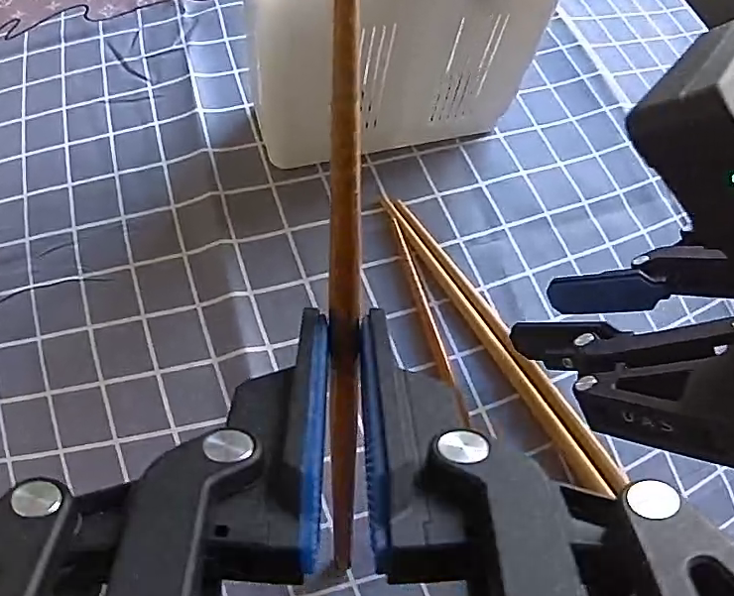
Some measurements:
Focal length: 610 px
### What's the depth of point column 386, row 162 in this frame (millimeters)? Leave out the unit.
313

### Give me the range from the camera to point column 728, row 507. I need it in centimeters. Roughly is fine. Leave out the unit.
26

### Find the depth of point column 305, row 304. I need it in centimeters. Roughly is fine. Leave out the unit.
28

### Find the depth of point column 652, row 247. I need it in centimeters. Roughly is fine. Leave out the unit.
31

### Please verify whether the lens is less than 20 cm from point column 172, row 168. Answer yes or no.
no

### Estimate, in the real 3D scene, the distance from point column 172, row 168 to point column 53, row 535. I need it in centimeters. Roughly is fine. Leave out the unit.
26

